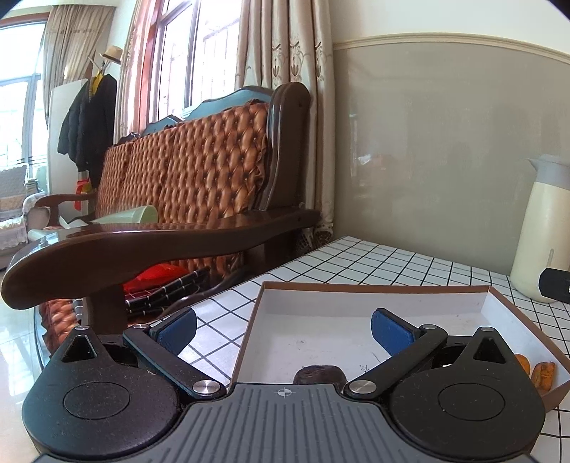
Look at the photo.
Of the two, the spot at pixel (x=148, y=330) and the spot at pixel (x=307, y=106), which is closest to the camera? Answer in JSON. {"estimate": "spot at pixel (x=148, y=330)"}
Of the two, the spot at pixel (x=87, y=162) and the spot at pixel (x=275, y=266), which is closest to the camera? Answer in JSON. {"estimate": "spot at pixel (x=275, y=266)"}
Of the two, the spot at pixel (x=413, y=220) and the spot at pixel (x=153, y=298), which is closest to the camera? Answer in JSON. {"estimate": "spot at pixel (x=153, y=298)"}
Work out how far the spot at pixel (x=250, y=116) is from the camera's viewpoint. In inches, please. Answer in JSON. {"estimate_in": 25}
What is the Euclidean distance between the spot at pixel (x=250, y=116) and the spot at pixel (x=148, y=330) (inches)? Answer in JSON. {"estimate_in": 26}
